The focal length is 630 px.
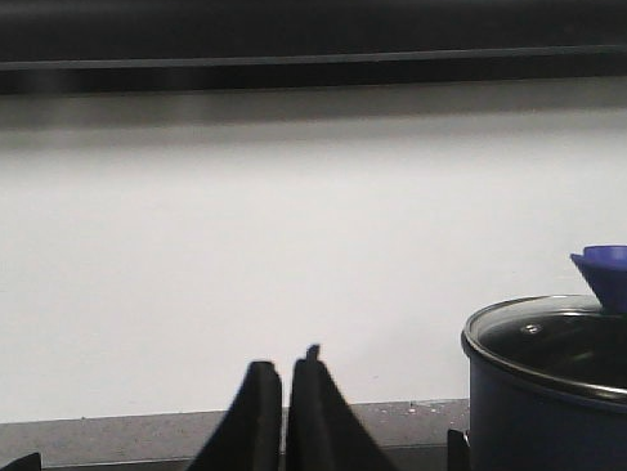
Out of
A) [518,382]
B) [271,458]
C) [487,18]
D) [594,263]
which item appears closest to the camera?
[271,458]

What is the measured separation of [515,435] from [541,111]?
0.372 metres

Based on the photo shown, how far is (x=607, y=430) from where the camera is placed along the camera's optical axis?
286mm

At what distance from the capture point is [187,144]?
1.895 ft

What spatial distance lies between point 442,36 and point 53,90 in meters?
0.324

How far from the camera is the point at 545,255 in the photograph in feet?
2.041

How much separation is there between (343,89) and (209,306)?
0.240 metres

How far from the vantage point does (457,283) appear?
61.9 cm

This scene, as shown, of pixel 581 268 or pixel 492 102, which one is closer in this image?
pixel 581 268

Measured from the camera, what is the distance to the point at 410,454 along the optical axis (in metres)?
0.528

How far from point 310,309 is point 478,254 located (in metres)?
0.169

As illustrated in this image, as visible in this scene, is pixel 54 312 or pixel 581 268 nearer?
pixel 581 268

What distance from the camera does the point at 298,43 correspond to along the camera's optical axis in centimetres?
52.2

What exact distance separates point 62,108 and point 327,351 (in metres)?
0.335

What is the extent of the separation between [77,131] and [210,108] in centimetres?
12.2

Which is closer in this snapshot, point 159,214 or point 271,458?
point 271,458

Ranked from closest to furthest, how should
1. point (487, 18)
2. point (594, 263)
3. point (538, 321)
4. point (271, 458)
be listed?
point (271, 458)
point (594, 263)
point (538, 321)
point (487, 18)

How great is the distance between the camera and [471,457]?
0.369 metres

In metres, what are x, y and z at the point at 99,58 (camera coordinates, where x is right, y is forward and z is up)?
(-0.173, 0.508, 0.144)

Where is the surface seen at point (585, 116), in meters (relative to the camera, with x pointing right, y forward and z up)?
(0.254, 0.608, 0.112)

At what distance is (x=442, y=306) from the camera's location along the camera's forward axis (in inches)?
24.49

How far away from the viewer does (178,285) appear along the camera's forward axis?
596 mm

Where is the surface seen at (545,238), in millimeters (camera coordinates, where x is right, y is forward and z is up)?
(221, 619, -3)
